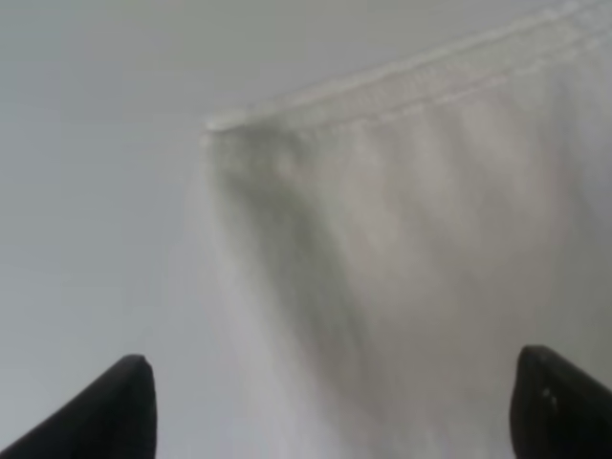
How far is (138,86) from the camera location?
0.265 m

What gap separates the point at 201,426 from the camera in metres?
0.226

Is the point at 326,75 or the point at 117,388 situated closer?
the point at 117,388

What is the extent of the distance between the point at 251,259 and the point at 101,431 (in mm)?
139

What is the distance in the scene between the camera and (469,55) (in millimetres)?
241

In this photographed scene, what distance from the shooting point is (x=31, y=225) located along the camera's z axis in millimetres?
254

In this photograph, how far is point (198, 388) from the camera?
0.229m

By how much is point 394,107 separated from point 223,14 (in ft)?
0.305

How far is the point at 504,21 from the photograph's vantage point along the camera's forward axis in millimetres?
247

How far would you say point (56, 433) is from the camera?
0.090m

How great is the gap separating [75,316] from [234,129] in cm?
10.2

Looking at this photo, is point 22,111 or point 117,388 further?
point 22,111

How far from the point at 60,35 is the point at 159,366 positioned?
164 mm

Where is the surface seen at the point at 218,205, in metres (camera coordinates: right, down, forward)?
(-0.039, -0.012, 0.245)

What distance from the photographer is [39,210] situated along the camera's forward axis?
0.837ft

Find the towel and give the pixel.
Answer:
(402, 220)

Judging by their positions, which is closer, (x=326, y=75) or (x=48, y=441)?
(x=48, y=441)

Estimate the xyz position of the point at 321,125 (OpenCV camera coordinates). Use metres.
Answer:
(0.004, -0.044, 0.239)
